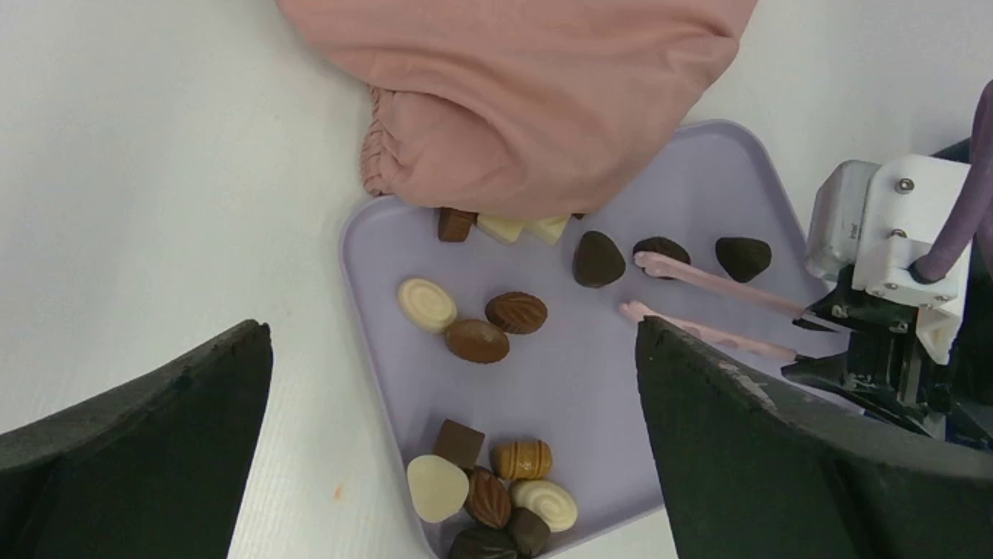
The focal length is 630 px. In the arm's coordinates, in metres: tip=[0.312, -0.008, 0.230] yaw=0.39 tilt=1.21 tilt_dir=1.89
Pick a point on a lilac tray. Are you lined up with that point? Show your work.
Lilac tray: at (555, 395)
Spot straight below the gripper: (386, 405)
Gap right in the picture ≈ 0.100 m
Gap up in the picture ≈ 0.006 m
Picture right, in the arm's axes = (cos(yaw), sin(yaw)) = (cos(0.39), sin(0.39)) = (0.925, 0.380)
Picture up, in the arm's axes = (-sin(yaw), cos(yaw)) = (-0.380, 0.925)
Move = gap right × picture right + gap up × picture up = 0.100 × (0.925, 0.380) + 0.006 × (-0.380, 0.925) = (0.090, 0.044) m
New position = tip + move = (0.312, -0.008) + (0.090, 0.044) = (0.402, 0.036) m
Length of the move = √(0.090² + 0.044²) = 0.100 m
Lined up (within 0.02 m)? 0.100 ≥ 0.02, so no
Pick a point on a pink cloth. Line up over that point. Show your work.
Pink cloth: at (533, 23)
Spot straight below the gripper: (386, 405)
Gap right in the picture ≈ 0.084 m
Gap up in the picture ≈ 0.230 m
Picture right, in the arm's axes = (cos(yaw), sin(yaw)) = (cos(0.39), sin(0.39)) = (0.925, 0.380)
Picture up, in the arm's axes = (-sin(yaw), cos(yaw)) = (-0.380, 0.925)
Move = gap right × picture right + gap up × picture up = 0.084 × (0.925, 0.380) + 0.230 × (-0.380, 0.925) = (-0.010, 0.245) m
New position = tip + move = (0.312, -0.008) + (-0.010, 0.245) = (0.302, 0.237) m
Length of the move = √((-0.010)² + 0.245²) = 0.245 m
Lined up already (within 0.02 m)? 0.245 ≥ 0.02, so no
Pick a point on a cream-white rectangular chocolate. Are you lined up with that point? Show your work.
Cream-white rectangular chocolate: at (498, 227)
Spot straight below the gripper: (386, 405)
Gap right in the picture ≈ 0.065 m
Gap up in the picture ≈ 0.104 m
Picture right, in the arm's axes = (cos(yaw), sin(yaw)) = (cos(0.39), sin(0.39)) = (0.925, 0.380)
Picture up, in the arm's axes = (-sin(yaw), cos(yaw)) = (-0.380, 0.925)
Move = gap right × picture right + gap up × picture up = 0.065 × (0.925, 0.380) + 0.104 × (-0.380, 0.925) = (0.021, 0.121) m
New position = tip + move = (0.312, -0.008) + (0.021, 0.121) = (0.333, 0.113) m
Length of the move = √(0.021² + 0.121²) = 0.123 m
Lined up (within 0.02 m)? 0.123 ≥ 0.02, so no
